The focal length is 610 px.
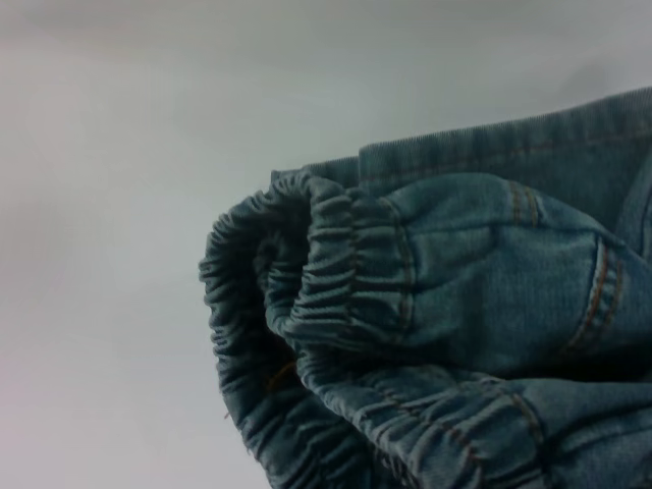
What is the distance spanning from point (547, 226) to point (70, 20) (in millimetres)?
275

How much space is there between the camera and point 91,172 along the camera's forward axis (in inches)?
12.43

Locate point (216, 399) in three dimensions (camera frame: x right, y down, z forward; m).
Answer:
(-0.053, 0.069, 0.280)

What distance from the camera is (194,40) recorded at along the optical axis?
329 millimetres

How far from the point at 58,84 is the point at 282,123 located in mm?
124

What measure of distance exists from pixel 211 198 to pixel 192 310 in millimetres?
56

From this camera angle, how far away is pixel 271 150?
310 mm

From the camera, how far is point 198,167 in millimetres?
311

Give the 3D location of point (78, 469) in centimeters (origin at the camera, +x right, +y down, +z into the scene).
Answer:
(-11.3, 9.9, 27.8)

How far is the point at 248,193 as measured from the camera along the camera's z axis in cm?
30.5

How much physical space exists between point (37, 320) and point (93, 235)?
0.048 meters

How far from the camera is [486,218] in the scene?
0.720ft

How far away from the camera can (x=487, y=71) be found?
0.308 metres

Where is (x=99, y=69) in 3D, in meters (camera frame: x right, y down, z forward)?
(-0.124, -0.094, 0.330)

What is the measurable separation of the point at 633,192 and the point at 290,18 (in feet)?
0.619

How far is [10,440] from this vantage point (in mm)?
284

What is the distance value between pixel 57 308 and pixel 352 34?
201mm

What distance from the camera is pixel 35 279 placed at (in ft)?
0.997
